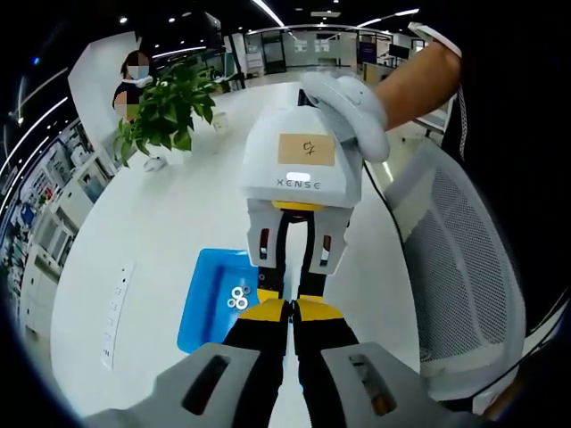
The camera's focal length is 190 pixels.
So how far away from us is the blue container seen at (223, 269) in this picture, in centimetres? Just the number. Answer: 30.4
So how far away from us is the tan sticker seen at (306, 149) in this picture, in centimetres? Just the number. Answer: 8.1
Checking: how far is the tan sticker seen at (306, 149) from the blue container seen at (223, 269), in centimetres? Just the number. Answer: 28.3
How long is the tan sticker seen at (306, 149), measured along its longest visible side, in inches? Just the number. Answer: 1.0
